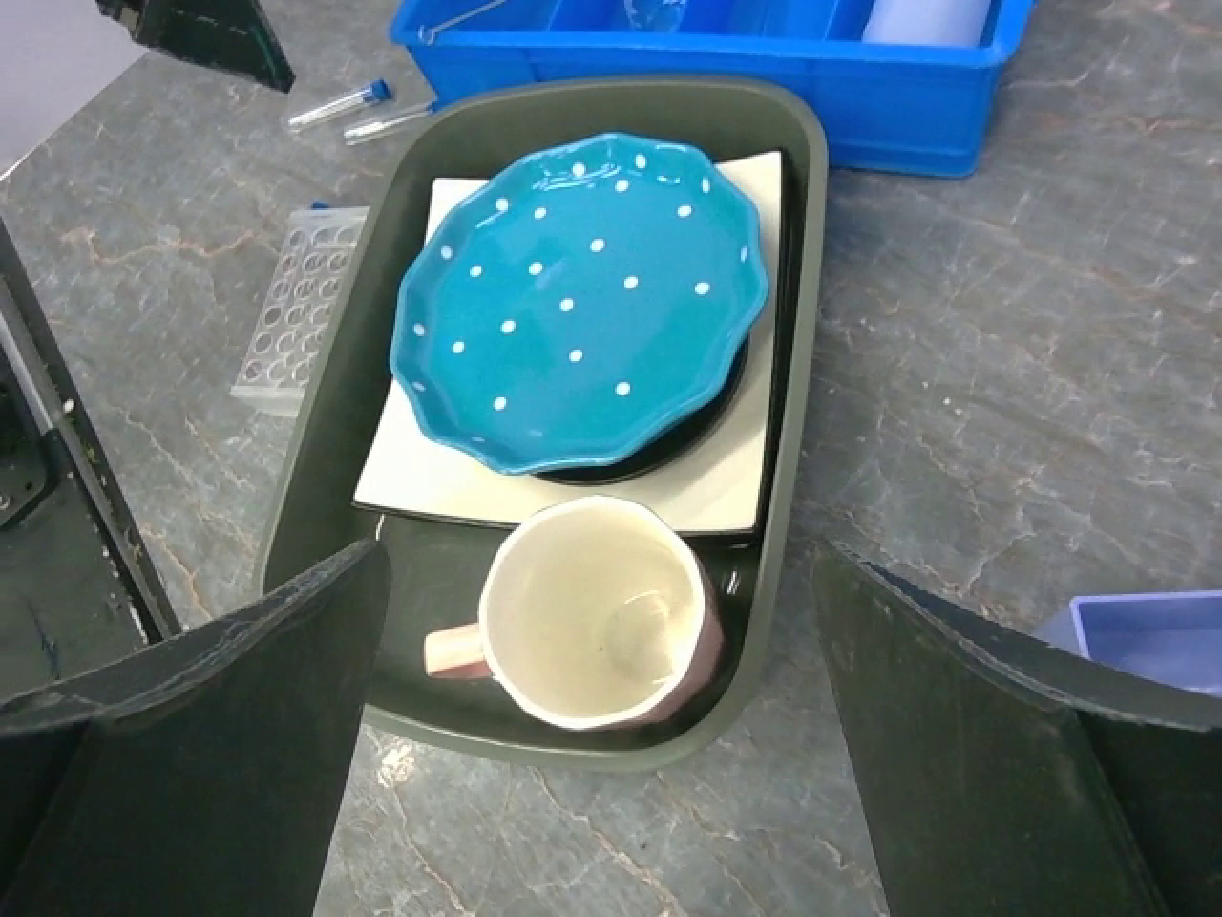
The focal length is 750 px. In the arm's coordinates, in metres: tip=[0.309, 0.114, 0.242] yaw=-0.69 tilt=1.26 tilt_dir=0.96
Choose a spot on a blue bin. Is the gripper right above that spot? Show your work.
Blue bin: at (902, 109)
Spot straight below the gripper: (685, 645)
Offset right in the image ≈ 0.115 m
Offset up in the image ≈ 0.265 m
Image right, in the arm's axes = (cos(yaw), sin(yaw)) = (cos(-0.69), sin(-0.69)) = (0.771, -0.637)
Image up, in the arm's axes = (-sin(yaw), cos(yaw)) = (0.637, 0.771)
Move = offset right × image right + offset up × image up = 0.115 × (0.771, -0.637) + 0.265 × (0.637, 0.771) = (0.257, 0.131) m
Goal = tip + move = (0.309, 0.114) + (0.257, 0.131) = (0.566, 0.245) m
Length of the move = √(0.257² + 0.131²) = 0.288 m
Lined up (within 0.02 m)? 0.288 ≥ 0.02, so no
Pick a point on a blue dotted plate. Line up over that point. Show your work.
Blue dotted plate: at (583, 300)
Spot straight below the gripper: (685, 645)
Offset right in the image ≈ -0.052 m
Offset up in the image ≈ 0.183 m
Image right, in the arm's axes = (cos(yaw), sin(yaw)) = (cos(-0.69), sin(-0.69)) = (0.771, -0.637)
Image up, in the arm's axes = (-sin(yaw), cos(yaw)) = (0.637, 0.771)
Move = offset right × image right + offset up × image up = -0.052 × (0.771, -0.637) + 0.183 × (0.637, 0.771) = (0.076, 0.174) m
Goal = tip + move = (0.309, 0.114) + (0.076, 0.174) = (0.385, 0.288) m
Length of the move = √(0.076² + 0.174²) = 0.190 m
Lined up to begin with (within 0.02 m)? 0.190 ≥ 0.02, so no
